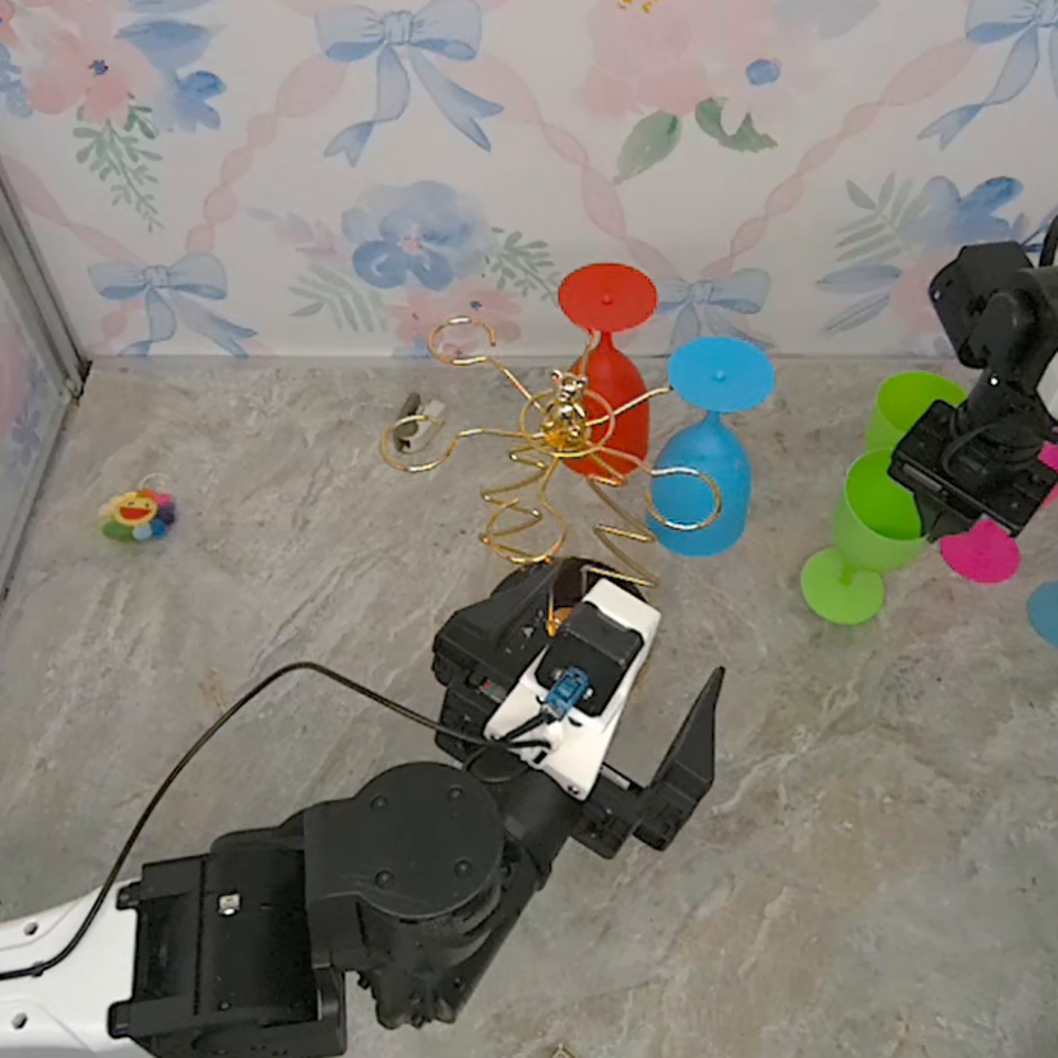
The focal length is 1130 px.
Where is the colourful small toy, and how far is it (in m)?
(137, 516), 1.086 m
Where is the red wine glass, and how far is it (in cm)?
(603, 299), 85.4 cm
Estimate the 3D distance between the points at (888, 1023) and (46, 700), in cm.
73.0
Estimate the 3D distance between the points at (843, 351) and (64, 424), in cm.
86.2
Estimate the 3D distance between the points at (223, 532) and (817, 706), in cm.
58.0
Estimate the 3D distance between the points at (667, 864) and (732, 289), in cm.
60.2
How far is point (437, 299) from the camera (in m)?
1.21
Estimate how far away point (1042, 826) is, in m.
0.91
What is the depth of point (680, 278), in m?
1.19
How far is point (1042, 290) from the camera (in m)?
0.64
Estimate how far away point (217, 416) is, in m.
1.19
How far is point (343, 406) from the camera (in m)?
1.20
